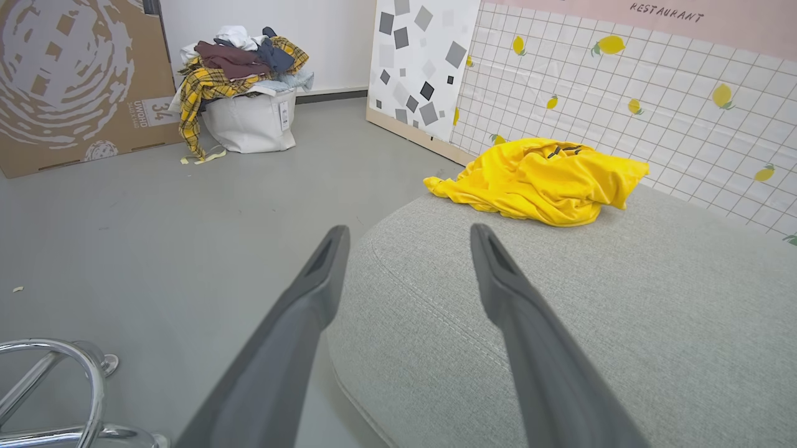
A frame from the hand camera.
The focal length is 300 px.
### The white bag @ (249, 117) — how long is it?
About 33.2 cm

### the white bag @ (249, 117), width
About 21.2 cm

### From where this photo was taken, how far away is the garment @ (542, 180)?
About 35.8 cm

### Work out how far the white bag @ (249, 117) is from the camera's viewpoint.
About 108.5 cm

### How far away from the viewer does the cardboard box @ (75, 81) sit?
About 87.6 cm

